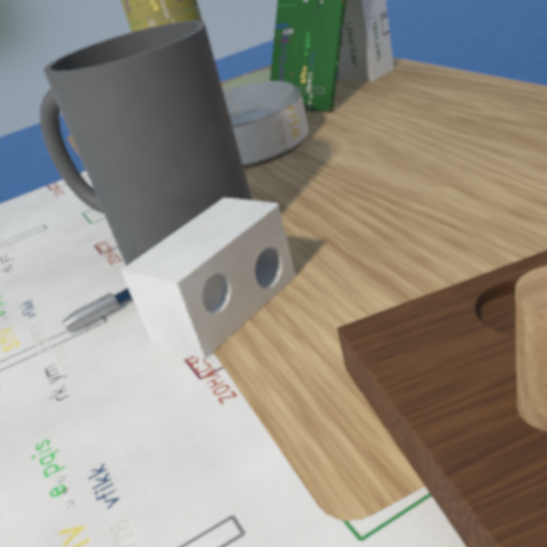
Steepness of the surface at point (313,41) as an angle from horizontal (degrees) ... 63°
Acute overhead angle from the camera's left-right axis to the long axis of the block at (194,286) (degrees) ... 53°
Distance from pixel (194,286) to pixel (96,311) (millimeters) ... 77 mm
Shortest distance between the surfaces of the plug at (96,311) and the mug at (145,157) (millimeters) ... 12 mm
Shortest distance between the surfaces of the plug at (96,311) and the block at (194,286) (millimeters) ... 35 mm
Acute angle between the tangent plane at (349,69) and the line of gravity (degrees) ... 0°
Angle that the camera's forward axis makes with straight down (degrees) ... 61°
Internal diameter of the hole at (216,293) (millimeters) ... 16 mm
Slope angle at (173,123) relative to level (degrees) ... 90°
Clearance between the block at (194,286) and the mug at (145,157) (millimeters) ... 9 mm
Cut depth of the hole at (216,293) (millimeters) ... 4 mm
